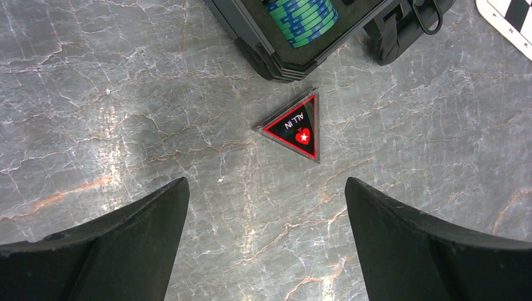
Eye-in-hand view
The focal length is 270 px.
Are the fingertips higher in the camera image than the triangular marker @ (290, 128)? No.
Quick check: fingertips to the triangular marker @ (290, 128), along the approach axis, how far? Estimated 8.7 cm.
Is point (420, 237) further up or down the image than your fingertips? In the image, point (420, 237) appears further down.
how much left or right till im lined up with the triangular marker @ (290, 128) Probably 2.1 cm right.
